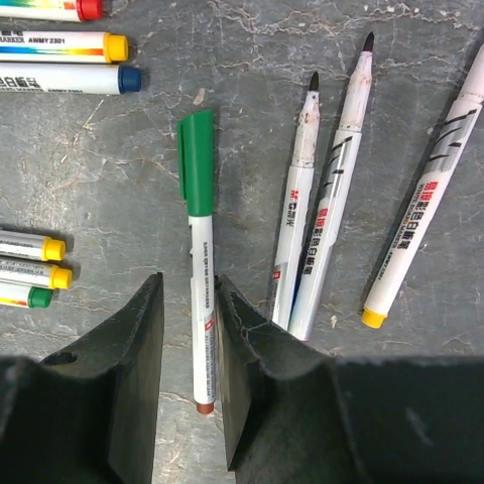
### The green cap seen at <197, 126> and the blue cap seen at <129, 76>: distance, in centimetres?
Approximately 3.2 cm

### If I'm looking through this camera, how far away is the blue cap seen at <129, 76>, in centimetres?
Approximately 14.9 cm

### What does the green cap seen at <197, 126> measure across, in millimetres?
Approximately 14 mm

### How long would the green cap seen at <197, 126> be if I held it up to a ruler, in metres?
Approximately 0.040 m

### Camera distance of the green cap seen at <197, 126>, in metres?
Approximately 0.152 m

